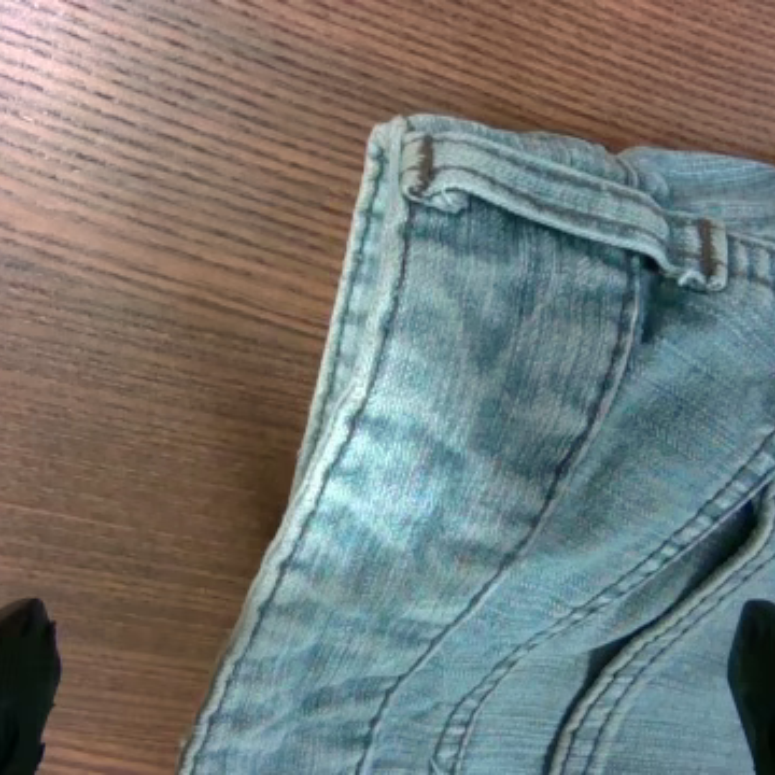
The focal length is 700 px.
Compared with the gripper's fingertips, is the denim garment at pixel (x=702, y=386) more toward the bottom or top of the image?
top
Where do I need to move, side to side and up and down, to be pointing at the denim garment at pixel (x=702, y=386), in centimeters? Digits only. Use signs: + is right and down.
5.9, -1.3
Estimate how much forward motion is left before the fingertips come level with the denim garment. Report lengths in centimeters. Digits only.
5.2
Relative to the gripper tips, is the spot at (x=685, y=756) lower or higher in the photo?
lower
